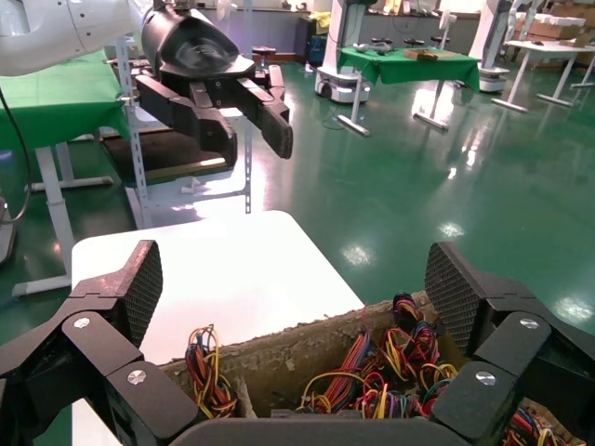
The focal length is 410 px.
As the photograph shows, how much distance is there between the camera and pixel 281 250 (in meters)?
0.917

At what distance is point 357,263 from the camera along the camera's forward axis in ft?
6.623

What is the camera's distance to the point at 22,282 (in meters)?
1.598

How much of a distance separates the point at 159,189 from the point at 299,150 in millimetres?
1624

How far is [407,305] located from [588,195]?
9.569 ft

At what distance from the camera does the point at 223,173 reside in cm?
181.8

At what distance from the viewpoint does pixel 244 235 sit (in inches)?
37.67

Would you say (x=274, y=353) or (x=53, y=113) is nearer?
(x=274, y=353)

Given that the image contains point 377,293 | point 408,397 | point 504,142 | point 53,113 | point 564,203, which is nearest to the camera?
point 408,397

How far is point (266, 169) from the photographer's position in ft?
9.268

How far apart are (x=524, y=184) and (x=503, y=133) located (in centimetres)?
99.4

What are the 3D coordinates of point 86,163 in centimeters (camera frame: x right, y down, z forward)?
(-138.1, -39.4, 255.4)

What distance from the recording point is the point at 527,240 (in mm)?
2290

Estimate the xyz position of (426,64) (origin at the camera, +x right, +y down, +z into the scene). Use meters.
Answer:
(0.990, -1.229, 3.228)

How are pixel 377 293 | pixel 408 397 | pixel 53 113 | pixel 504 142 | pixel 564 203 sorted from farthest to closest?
1. pixel 504 142
2. pixel 564 203
3. pixel 377 293
4. pixel 53 113
5. pixel 408 397

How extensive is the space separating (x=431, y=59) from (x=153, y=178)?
2.520 m

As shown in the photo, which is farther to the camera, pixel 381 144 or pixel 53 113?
pixel 381 144

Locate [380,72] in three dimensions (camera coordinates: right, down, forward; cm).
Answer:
(62.2, -113.7, 313.0)

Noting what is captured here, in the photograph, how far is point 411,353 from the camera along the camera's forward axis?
432 mm

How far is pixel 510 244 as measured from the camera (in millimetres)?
2234

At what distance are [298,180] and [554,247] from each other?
1.488 m

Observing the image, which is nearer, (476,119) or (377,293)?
(377,293)

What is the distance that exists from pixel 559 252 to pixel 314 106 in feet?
8.349
